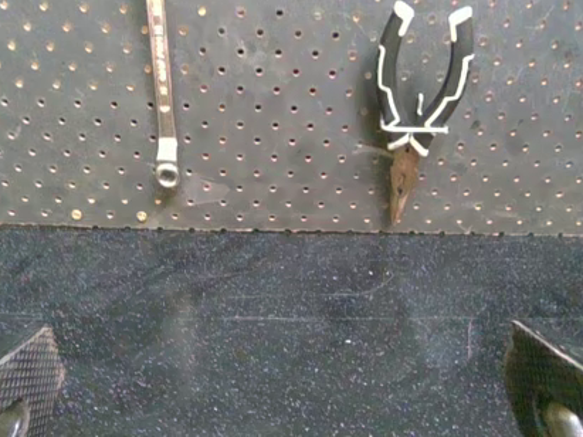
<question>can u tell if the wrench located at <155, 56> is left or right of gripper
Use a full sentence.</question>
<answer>The lateral correction needed for the wrench located at <155, 56> is to the left.</answer>
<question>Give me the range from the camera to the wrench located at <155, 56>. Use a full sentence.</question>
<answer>The camera sees the wrench located at <155, 56> at a depth of 307 millimeters.</answer>
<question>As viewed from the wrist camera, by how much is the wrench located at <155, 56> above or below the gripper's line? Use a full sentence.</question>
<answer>In the wrist camera image, the vertical offset of the wrench located at <155, 56> from the gripper's pointing line is 13 millimeters up.</answer>
